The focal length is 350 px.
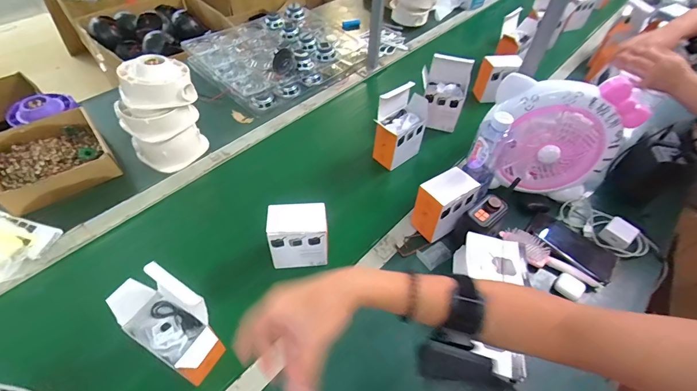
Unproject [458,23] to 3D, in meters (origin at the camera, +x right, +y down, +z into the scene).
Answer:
(0.418, -0.654, 1.328)

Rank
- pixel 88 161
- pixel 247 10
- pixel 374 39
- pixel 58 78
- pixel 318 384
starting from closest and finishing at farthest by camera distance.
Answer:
pixel 318 384 → pixel 88 161 → pixel 374 39 → pixel 247 10 → pixel 58 78

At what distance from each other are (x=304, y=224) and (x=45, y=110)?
0.701 meters

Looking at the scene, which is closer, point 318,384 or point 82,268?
point 318,384

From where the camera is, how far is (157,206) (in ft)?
2.483

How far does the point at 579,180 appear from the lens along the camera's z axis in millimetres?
746

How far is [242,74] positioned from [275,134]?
252 millimetres

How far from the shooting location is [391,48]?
3.801 feet

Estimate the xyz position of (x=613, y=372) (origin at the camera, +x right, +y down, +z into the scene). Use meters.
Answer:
(0.223, 0.150, 0.295)

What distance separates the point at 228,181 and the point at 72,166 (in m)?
0.309

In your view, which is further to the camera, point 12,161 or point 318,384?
point 12,161

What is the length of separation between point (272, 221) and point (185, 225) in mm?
331

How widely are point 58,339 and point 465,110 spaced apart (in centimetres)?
107.6

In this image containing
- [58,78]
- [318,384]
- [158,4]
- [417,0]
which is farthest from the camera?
[58,78]

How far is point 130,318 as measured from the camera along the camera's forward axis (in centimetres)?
47.7

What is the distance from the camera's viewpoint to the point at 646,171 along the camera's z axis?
843 millimetres

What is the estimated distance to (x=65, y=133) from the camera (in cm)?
81.1

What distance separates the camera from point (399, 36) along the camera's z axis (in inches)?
46.42

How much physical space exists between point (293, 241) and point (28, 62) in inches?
101.19

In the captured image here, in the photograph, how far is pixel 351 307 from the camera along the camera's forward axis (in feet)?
1.075

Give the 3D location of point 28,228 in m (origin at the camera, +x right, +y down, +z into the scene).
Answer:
(-0.596, 0.061, 0.651)

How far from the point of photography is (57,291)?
63.4 cm

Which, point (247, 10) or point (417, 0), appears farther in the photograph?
point (247, 10)
